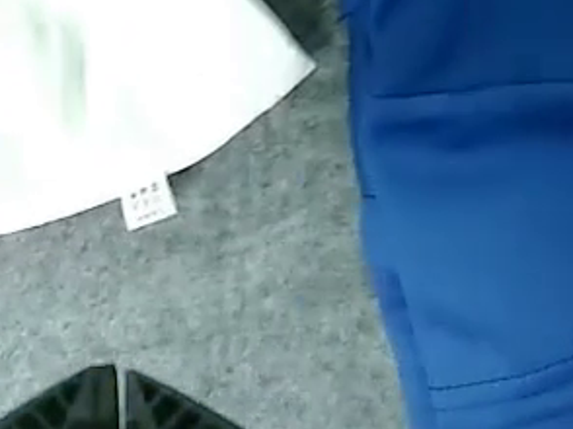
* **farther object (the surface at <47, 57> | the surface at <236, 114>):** The surface at <236, 114>.
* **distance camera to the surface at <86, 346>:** 25.1 centimeters.
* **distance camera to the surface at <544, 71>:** 23.1 centimeters.
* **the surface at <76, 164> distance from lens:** 21.9 centimeters.
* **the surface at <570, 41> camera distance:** 23.0 centimeters.
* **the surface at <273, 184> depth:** 24.5 centimeters.
